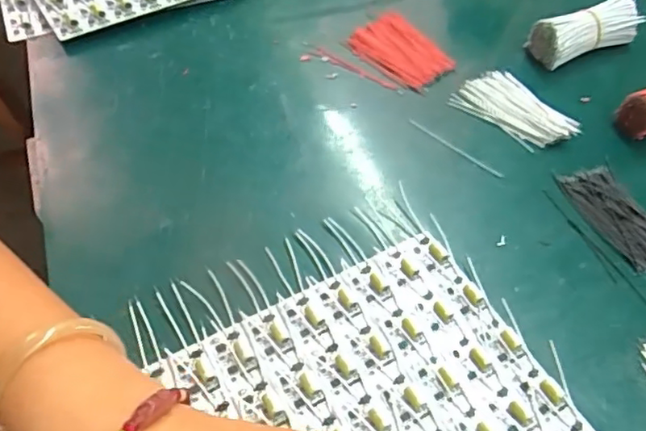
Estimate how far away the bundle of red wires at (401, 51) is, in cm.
47.7
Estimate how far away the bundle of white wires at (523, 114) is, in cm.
44.4
